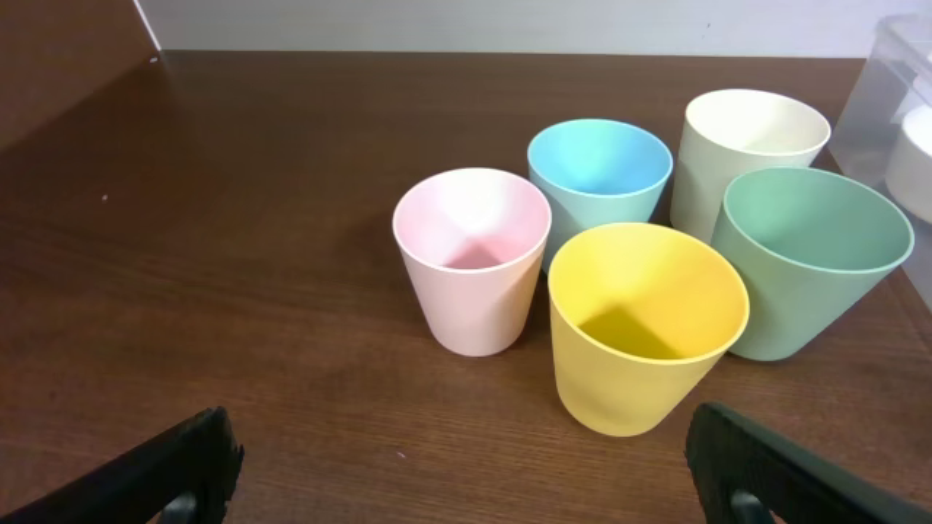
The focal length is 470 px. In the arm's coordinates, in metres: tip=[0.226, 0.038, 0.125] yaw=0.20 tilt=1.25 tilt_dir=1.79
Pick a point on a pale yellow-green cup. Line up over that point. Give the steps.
Pale yellow-green cup: pixel (648, 293)
Where the gripper would land: below the picture
Error right in the picture: about 0.085 m
Error up in the picture: about 0.111 m
Picture right, in the arm's axes = (cos(yaw), sin(yaw)) = (cos(0.20), sin(0.20)) = (0.980, 0.199)
Picture up, in the arm's axes = (-sin(yaw), cos(yaw)) = (-0.199, 0.980)
Move = error right * picture right + error up * picture up = 0.085 * (0.980, 0.199) + 0.111 * (-0.199, 0.980) = (0.061, 0.126) m
Goal = tip + move = (0.226, 0.038) + (0.061, 0.126) = (0.287, 0.164) m
Length of the move = sqrt(0.061^2 + 0.126^2) = 0.140 m
Lined up before moving (within 0.02 m)? 0.140 >= 0.02, so no
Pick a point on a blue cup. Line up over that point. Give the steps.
Blue cup: pixel (600, 160)
Where the gripper would land: below the picture
Error right in the picture: about 0.079 m
Error up in the picture: about 0.209 m
Picture right, in the arm's axes = (cos(yaw), sin(yaw)) = (cos(0.20), sin(0.20)) = (0.980, 0.199)
Picture up, in the arm's axes = (-sin(yaw), cos(yaw)) = (-0.199, 0.980)
Move = error right * picture right + error up * picture up = 0.079 * (0.980, 0.199) + 0.209 * (-0.199, 0.980) = (0.036, 0.221) m
Goal = tip + move = (0.226, 0.038) + (0.036, 0.221) = (0.262, 0.259) m
Length of the move = sqrt(0.036^2 + 0.221^2) = 0.224 m
Lined up before moving (within 0.02 m)? 0.224 >= 0.02, so no
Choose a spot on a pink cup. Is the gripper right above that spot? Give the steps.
Pink cup: pixel (471, 223)
Where the gripper would land: below the picture
Error right in the picture: about -0.003 m
Error up in the picture: about 0.164 m
Picture right, in the arm's axes = (cos(yaw), sin(yaw)) = (cos(0.20), sin(0.20)) = (0.980, 0.199)
Picture up, in the arm's axes = (-sin(yaw), cos(yaw)) = (-0.199, 0.980)
Move = error right * picture right + error up * picture up = -0.003 * (0.980, 0.199) + 0.164 * (-0.199, 0.980) = (-0.036, 0.160) m
Goal = tip + move = (0.226, 0.038) + (-0.036, 0.160) = (0.190, 0.198) m
Length of the move = sqrt((-0.036)^2 + 0.160^2) = 0.164 m
Lined up (within 0.02 m)? 0.164 >= 0.02, so no
